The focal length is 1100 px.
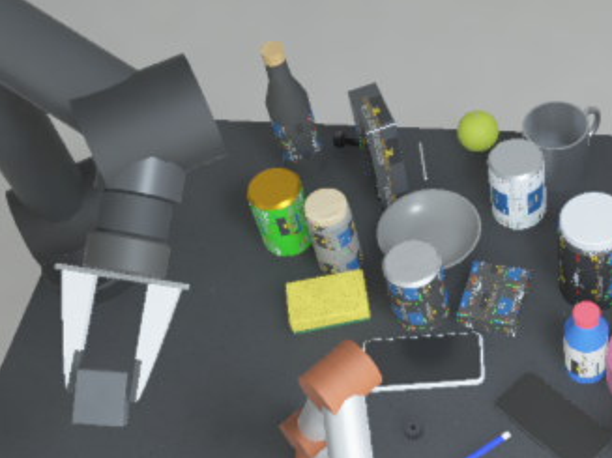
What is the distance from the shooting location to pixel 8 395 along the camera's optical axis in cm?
149.8

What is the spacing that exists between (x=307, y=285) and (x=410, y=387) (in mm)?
207

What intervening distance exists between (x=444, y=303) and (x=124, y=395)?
1.579ft

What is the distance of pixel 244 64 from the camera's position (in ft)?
9.233

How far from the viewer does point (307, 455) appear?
1238 millimetres

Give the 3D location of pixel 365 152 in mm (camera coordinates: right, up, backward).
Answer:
(83, 106, -1523)

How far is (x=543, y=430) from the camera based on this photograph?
1296 millimetres

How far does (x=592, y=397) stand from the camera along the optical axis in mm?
1319

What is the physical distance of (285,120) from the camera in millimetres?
1538

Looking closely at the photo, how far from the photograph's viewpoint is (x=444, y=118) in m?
2.568

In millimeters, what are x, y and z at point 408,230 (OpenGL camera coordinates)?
(143, -2, -1532)

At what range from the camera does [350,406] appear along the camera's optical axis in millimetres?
998

